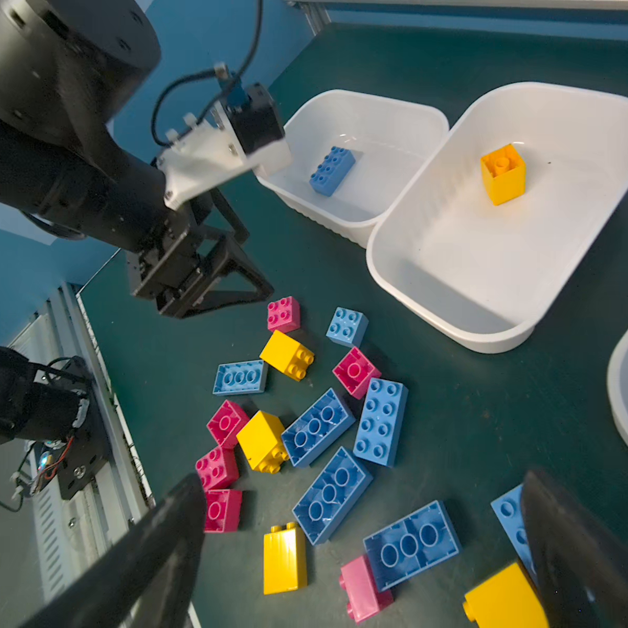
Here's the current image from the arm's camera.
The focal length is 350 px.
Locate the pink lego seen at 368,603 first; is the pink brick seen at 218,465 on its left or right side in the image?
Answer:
Left.
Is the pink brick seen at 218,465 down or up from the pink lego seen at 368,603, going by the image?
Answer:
Up.
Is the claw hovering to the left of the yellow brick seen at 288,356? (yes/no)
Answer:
No.
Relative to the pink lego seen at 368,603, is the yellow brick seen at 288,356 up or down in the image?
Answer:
Up.
